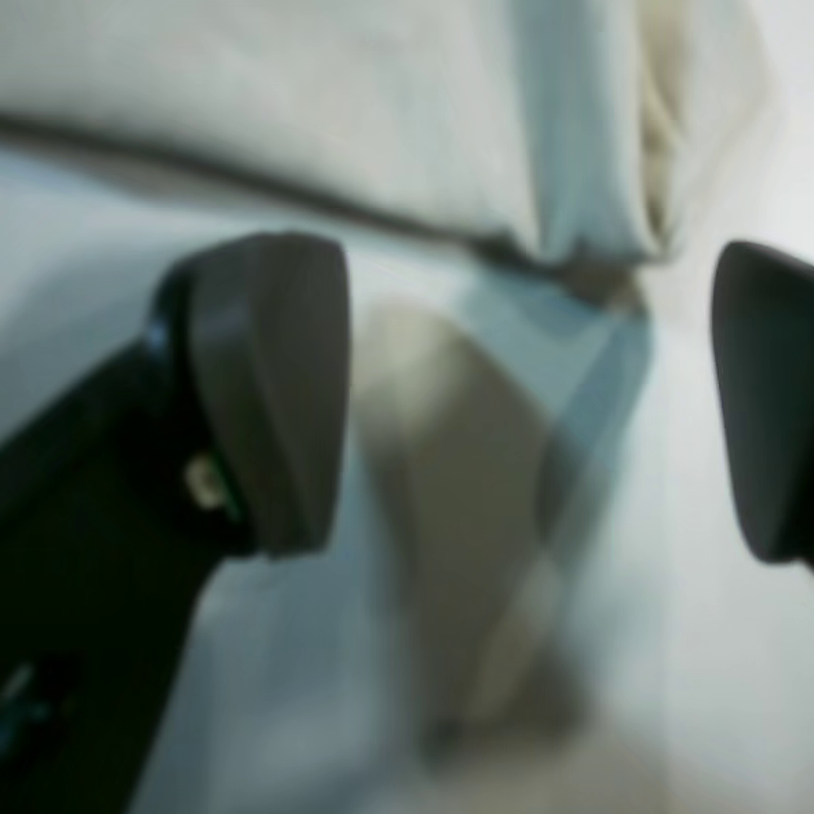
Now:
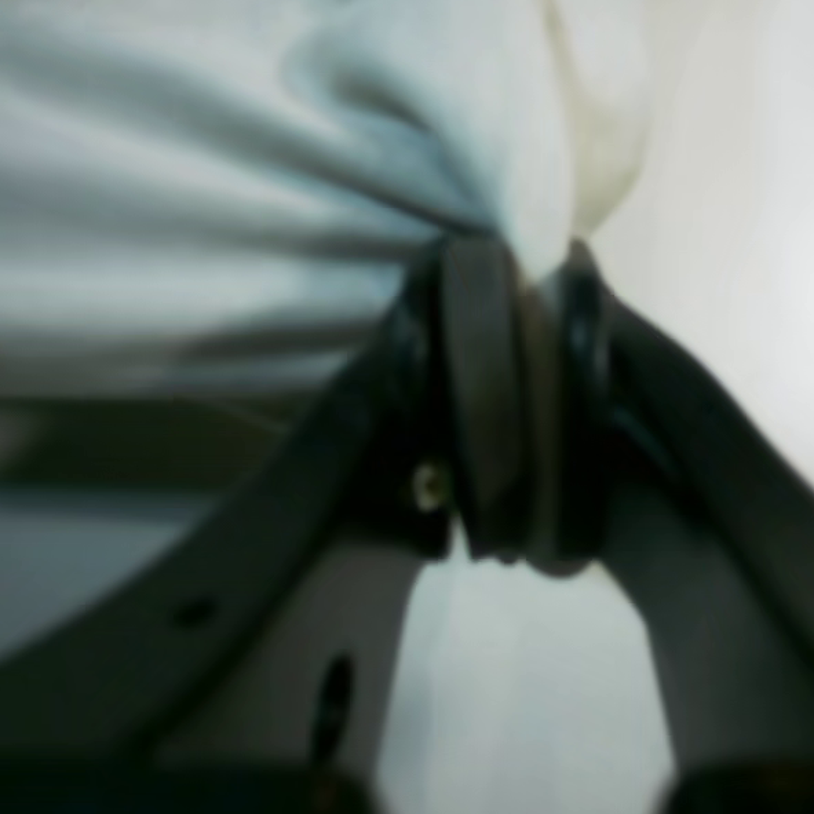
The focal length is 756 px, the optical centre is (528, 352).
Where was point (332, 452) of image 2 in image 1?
on the gripper
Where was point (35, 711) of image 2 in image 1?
on the gripper
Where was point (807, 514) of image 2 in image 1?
on the gripper
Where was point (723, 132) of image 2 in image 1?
out of view
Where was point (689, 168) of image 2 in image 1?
out of view
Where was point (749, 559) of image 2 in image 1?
on the gripper
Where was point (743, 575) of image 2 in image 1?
on the gripper
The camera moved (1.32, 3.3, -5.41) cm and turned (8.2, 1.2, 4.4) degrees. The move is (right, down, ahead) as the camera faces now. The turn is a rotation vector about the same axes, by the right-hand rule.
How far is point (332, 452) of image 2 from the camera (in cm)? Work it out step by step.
Same point in image 1: it moves with the camera, so can't triangulate
Depth ≈ 7.8 cm
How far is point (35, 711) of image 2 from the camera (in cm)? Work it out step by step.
Same point in image 1: it moves with the camera, so can't triangulate
Depth ≈ 4.8 cm
